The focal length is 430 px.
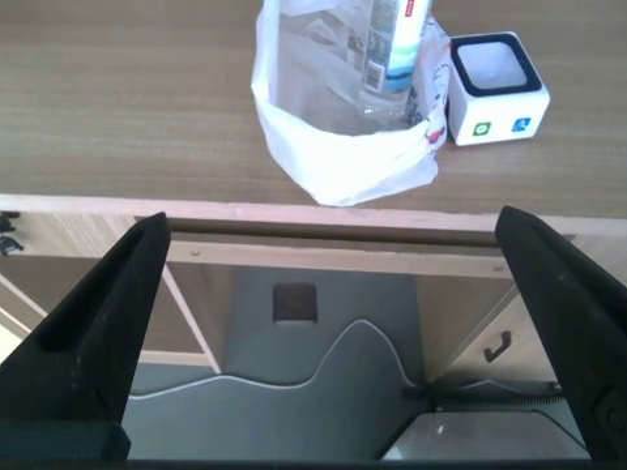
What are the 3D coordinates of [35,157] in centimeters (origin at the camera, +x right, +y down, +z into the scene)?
(-28.9, -8.1, 43.8)

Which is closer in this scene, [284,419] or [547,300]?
[547,300]

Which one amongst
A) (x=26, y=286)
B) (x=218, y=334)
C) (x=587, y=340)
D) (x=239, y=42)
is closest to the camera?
(x=587, y=340)

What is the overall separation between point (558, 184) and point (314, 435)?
707 millimetres

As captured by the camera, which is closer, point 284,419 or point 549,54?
point 549,54

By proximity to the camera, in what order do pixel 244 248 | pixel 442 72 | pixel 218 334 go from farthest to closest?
pixel 218 334, pixel 244 248, pixel 442 72

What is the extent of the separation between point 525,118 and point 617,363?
17.11 inches

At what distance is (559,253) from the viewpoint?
0.110 metres

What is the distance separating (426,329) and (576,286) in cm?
96.4

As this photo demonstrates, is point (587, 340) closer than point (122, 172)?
Yes

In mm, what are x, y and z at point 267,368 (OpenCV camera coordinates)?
(-108, 310, 992)

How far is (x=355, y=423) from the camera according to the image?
0.932 metres

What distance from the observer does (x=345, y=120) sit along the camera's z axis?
0.484m

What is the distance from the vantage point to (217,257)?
52.7 centimetres

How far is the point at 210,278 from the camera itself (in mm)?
837

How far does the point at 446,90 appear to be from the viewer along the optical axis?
39.5 centimetres

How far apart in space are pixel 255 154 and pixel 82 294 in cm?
37.3

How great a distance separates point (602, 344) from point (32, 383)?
10.6cm

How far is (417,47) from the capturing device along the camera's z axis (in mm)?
423

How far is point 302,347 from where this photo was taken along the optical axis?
1.024 meters

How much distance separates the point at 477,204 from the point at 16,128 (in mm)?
493

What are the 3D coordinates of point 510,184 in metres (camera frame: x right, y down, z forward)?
(0.197, -0.050, 0.450)

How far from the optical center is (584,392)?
93 millimetres
